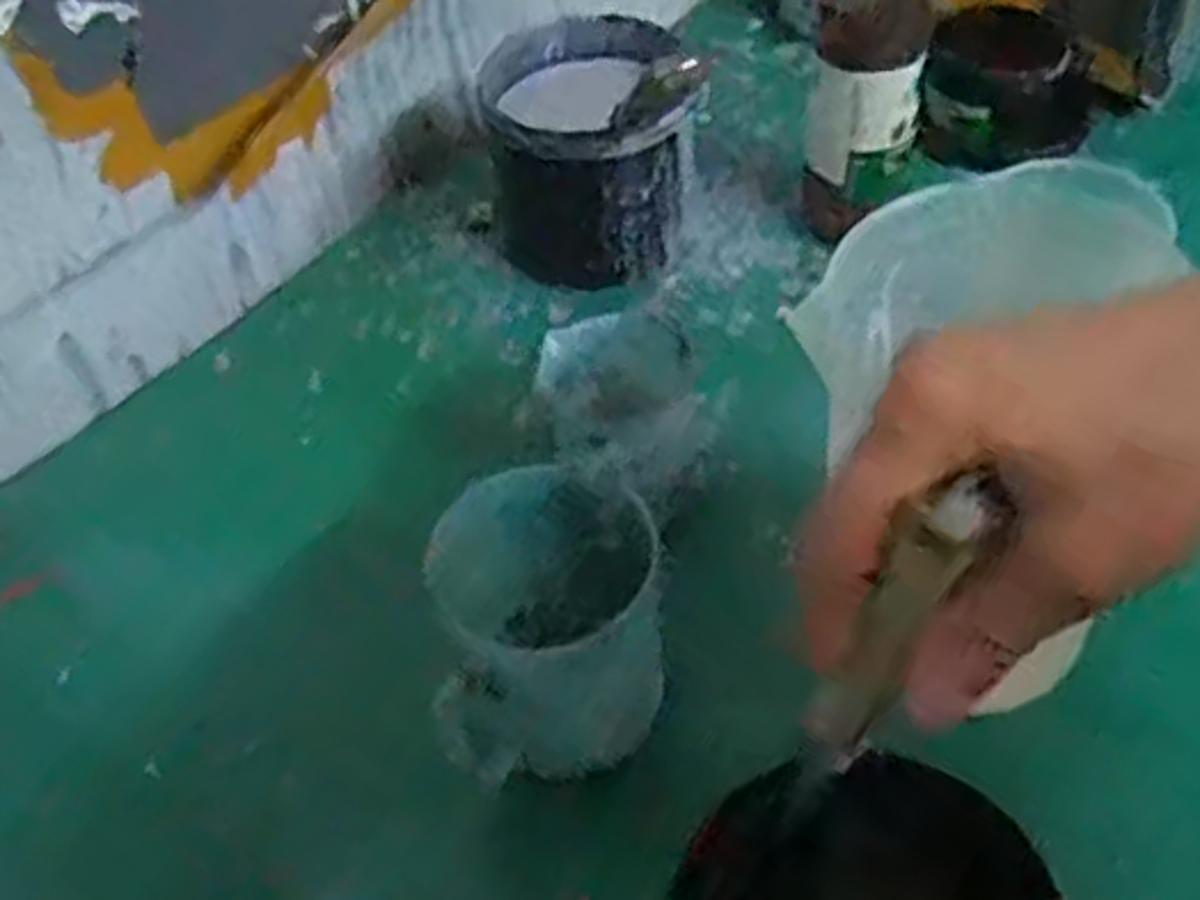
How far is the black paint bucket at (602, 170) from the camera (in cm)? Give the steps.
Endpoints: (587, 15), (587, 291)
Real span ≈ 16.6 cm
Apparent span = 291 - 15 = 276 px
Focal length ≈ 1300 px
Depth = focal length * real span / apparent span = 1300 * 16.6 / 276 = 78.2 cm
